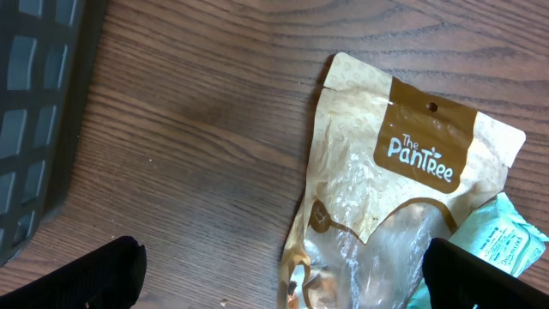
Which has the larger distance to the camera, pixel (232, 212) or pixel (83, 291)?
Pixel (232, 212) is further away.
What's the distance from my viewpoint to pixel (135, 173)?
That's 8.8 inches.
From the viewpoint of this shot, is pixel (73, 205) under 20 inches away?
Yes.
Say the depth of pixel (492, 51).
Estimated at 7.6 inches.
